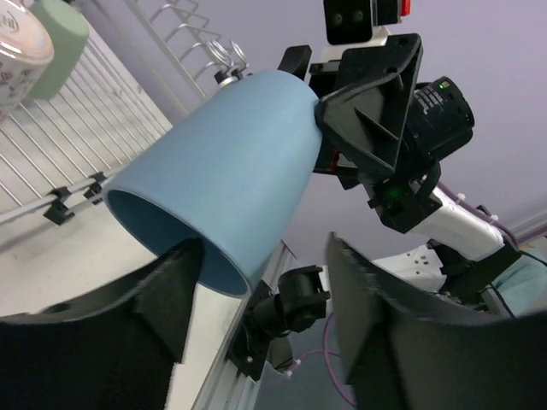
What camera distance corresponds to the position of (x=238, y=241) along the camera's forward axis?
0.120 meters

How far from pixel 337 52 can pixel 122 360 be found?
281 mm

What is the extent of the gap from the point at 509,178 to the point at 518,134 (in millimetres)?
96

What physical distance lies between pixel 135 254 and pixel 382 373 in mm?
460

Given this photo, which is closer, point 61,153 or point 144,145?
point 61,153

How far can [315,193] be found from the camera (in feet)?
2.657

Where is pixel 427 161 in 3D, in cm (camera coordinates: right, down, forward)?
(14.8, -4.6, 33.0)

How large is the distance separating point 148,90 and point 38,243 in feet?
1.713

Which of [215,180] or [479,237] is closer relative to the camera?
[215,180]

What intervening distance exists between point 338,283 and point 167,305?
6.1cm

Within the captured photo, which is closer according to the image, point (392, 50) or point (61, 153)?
point (392, 50)

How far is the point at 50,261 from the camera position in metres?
0.374

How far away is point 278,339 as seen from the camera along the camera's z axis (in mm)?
621

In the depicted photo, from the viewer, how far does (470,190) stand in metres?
0.739

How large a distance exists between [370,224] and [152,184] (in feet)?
2.457

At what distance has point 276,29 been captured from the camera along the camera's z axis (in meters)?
0.694

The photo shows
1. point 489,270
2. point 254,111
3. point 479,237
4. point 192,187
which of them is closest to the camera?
point 192,187

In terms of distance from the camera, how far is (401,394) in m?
0.072

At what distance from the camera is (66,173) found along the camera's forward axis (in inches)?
17.67

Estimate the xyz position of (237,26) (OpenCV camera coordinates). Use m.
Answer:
(-0.089, -0.386, 0.706)

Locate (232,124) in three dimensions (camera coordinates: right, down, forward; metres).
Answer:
(-0.019, -0.035, 0.140)

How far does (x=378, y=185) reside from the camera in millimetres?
353

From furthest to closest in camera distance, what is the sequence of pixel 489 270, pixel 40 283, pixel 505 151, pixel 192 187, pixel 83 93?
pixel 505 151
pixel 83 93
pixel 489 270
pixel 40 283
pixel 192 187
